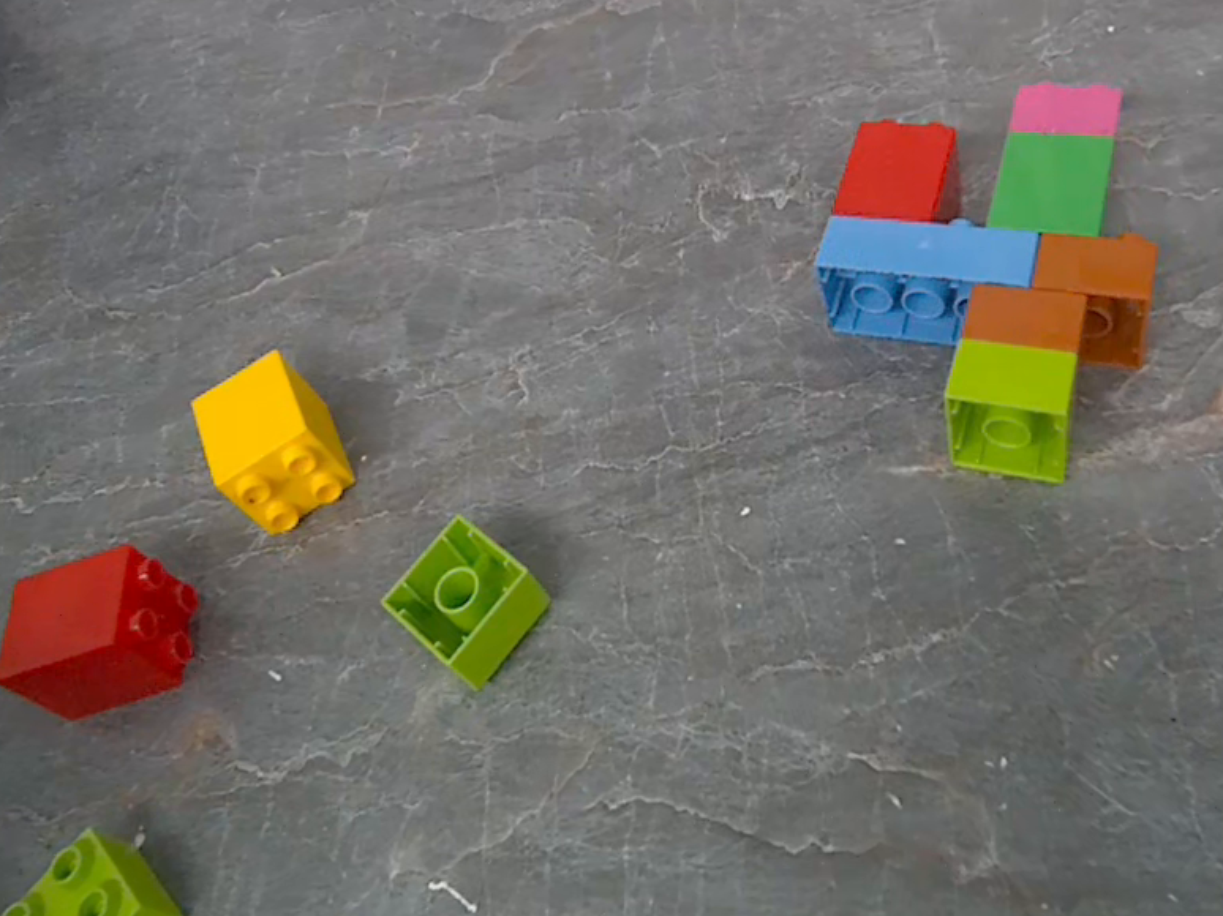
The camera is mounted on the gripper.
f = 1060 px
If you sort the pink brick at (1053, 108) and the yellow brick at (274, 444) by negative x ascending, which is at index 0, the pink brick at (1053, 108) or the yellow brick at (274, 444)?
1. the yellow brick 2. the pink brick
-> 2. the pink brick
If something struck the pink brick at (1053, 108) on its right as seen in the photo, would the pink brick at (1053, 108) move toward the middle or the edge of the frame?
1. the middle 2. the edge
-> 1. the middle
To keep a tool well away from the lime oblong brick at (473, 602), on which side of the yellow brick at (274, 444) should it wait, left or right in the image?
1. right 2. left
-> 2. left
